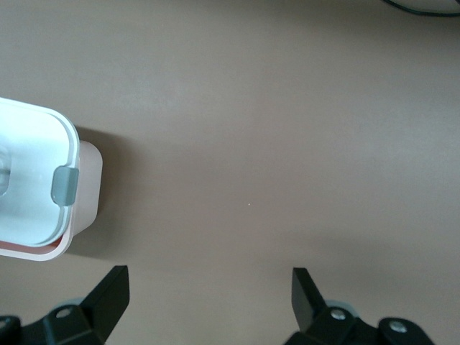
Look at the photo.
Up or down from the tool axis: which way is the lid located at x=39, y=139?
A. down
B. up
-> B
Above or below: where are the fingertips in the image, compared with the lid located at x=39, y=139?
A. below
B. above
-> A
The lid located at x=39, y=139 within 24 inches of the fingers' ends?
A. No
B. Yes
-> B
